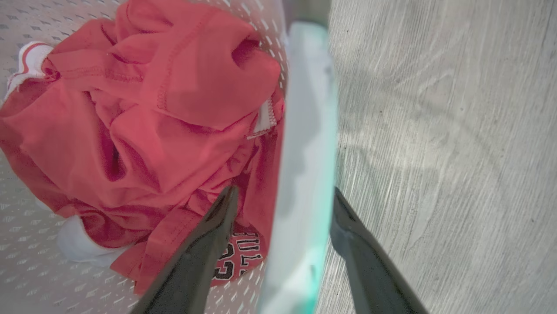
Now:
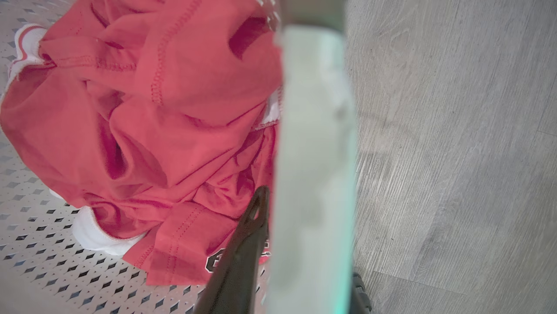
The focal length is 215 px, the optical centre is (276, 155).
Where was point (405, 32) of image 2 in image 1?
[447, 77]
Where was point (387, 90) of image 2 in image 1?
[416, 186]
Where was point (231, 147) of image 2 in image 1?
moved
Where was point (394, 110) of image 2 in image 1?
[430, 220]
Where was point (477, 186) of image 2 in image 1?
out of view
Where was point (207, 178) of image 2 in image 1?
moved
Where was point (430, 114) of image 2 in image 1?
[495, 225]
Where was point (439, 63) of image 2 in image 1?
[514, 132]
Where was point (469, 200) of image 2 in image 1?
out of view
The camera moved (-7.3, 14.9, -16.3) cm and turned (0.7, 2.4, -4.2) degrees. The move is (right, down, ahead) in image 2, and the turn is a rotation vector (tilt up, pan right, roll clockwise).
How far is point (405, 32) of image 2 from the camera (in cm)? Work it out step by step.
In image 1: (447, 77)
Lens distortion: too large to triangulate
Depth by eye ≈ 34.4 cm
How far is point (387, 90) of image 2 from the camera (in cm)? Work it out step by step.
In image 1: (416, 186)
Lens distortion: small
Without the rotation = (416, 186) rotated by (-0.7, -2.4, 4.2) degrees = (401, 197)
Parallax in y = 197 − 90 = 107 px
Pixels from centre = 197 − 155 = 42 px
Depth = (focal length × move down − pixels from centre × move ahead) / parallax = (215 × 14.9 − 42 × (-16.3)) / 107 = (3203.5 − (-684.6)) / 107 = 3888.1 / 107 = 36.3 cm
